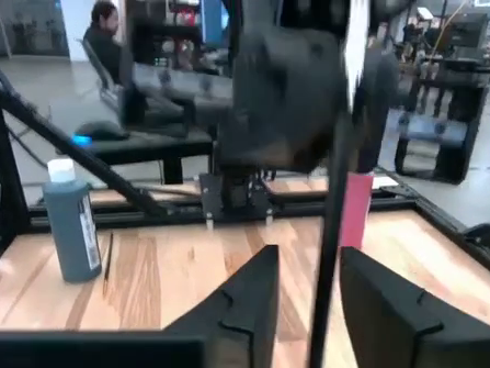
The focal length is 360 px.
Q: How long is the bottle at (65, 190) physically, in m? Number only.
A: 0.167
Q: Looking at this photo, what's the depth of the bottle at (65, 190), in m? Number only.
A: 0.425
